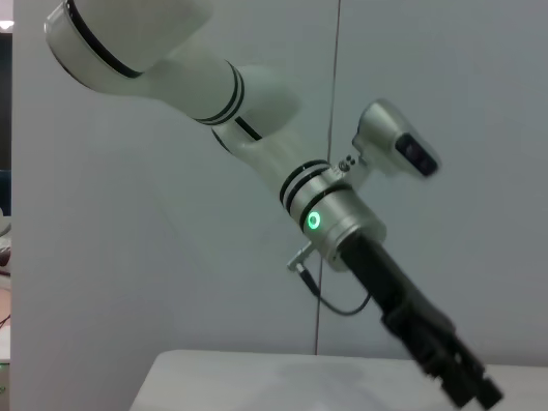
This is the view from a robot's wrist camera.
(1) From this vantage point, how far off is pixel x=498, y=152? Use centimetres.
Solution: 77.1 centimetres
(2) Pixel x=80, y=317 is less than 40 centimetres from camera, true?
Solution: no
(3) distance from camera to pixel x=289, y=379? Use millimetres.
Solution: 721 millimetres
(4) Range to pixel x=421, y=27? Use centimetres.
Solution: 74.4 centimetres
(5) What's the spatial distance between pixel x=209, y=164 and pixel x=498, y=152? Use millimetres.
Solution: 357 millimetres
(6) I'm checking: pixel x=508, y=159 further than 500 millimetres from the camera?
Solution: yes
